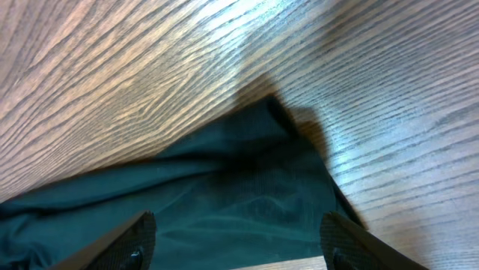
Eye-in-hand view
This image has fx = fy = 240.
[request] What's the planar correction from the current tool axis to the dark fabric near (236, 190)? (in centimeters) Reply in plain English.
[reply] It's 0.1 cm to the left and 3.3 cm down.
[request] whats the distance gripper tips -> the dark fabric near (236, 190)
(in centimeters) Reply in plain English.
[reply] Close to 7.2 cm.
